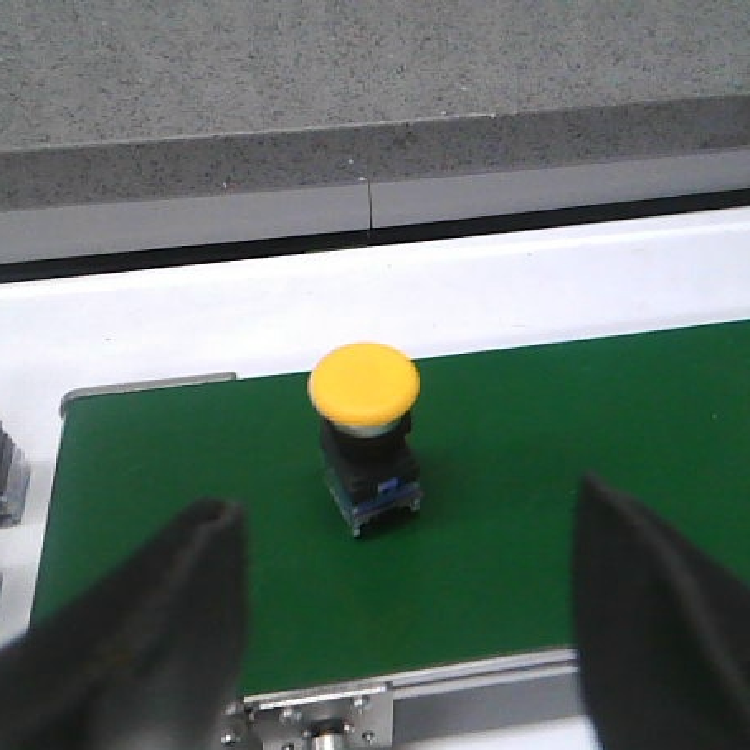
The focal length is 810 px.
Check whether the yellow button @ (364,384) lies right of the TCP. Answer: No
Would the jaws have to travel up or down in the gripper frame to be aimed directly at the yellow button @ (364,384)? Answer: Down
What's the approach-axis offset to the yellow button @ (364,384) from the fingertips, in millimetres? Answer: 160 millimetres
